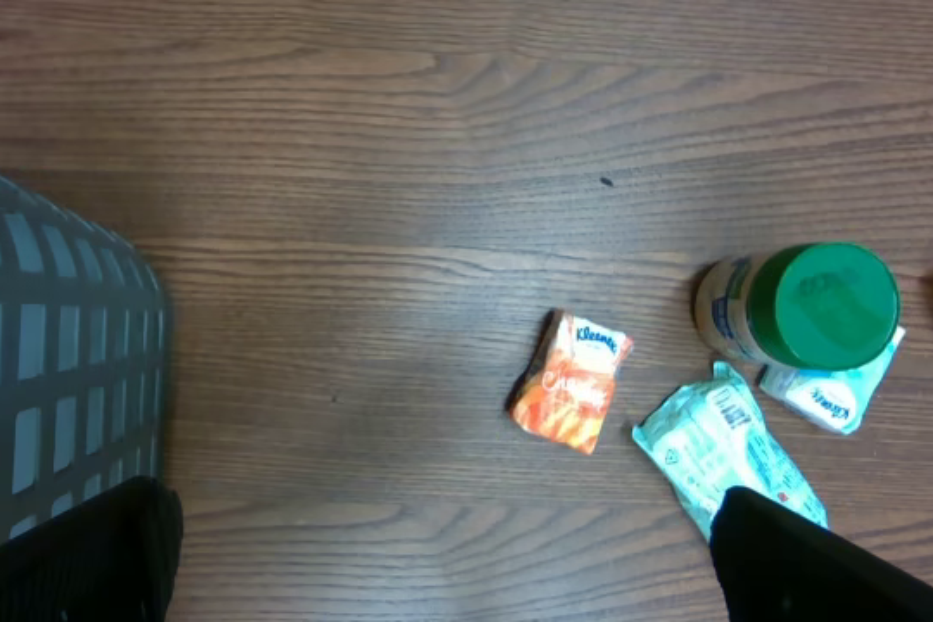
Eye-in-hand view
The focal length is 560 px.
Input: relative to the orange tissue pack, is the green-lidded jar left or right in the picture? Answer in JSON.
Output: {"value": "right"}
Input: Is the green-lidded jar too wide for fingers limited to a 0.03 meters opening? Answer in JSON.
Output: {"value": true}
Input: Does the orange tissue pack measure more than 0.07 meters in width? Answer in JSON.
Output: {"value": false}
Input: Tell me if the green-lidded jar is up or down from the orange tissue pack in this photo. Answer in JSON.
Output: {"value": "up"}
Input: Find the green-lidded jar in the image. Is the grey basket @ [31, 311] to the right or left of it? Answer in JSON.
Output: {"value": "left"}
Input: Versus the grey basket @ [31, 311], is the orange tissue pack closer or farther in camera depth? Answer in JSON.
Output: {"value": "farther"}
